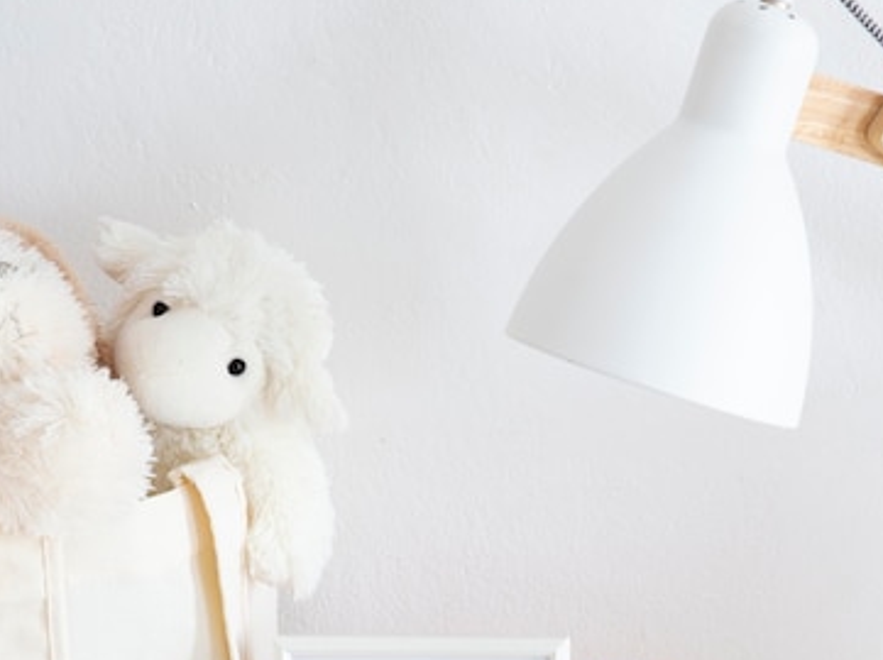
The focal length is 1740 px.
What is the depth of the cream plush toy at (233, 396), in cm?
104.3
